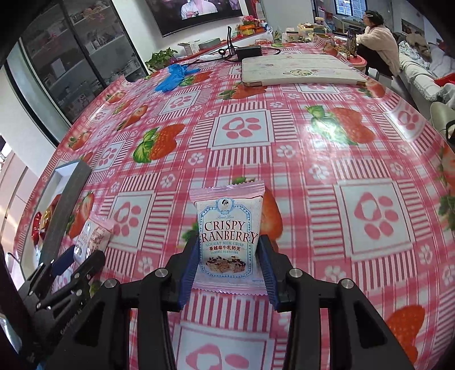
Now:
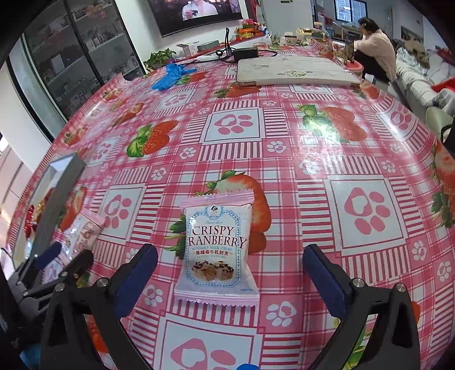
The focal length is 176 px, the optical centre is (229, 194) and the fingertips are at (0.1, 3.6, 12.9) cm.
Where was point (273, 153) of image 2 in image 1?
[283, 158]
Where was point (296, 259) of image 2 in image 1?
[307, 265]
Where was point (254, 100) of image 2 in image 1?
[261, 101]
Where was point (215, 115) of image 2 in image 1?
[222, 118]
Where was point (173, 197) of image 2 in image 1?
[183, 205]
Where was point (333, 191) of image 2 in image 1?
[343, 197]
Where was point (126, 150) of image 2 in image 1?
[132, 155]
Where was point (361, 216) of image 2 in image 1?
[370, 221]
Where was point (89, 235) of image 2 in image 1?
[99, 240]
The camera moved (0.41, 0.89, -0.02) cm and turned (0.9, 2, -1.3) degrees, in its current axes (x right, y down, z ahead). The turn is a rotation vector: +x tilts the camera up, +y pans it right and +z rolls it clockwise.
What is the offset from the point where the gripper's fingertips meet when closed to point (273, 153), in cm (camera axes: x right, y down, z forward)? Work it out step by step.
Same point in image 1: (283, 158)
Lens distortion: small
With the camera's turn undone = (283, 158) rotated by (-0.9, -2, 1.3) degrees = (277, 162)
Disparity in y = 162 - 153 = 9 px, too small to triangulate
Estimated depth ~ 16.8 cm
Right of the camera ~ 4.4 cm
Down from the camera ~ -4.1 cm
From the fingertips = (right, down, depth) - fingertips = (4.4, -4.1, 16.8) - (0.1, 3.6, 12.9) = (4.3, -7.7, 3.9) cm
Between the fingers? no
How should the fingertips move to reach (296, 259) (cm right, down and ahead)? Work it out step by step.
Same point in image 1: (307, 265)
Lens distortion: too large to triangulate
Estimated depth ~ 11.1 cm
Right of the camera ~ 4.7 cm
Down from the camera ~ 4.6 cm
From the fingertips = (right, down, depth) - fingertips = (4.7, 4.6, 11.1) - (0.1, 3.6, 12.9) = (4.6, 1.0, -1.8) cm
Between the fingers? maybe
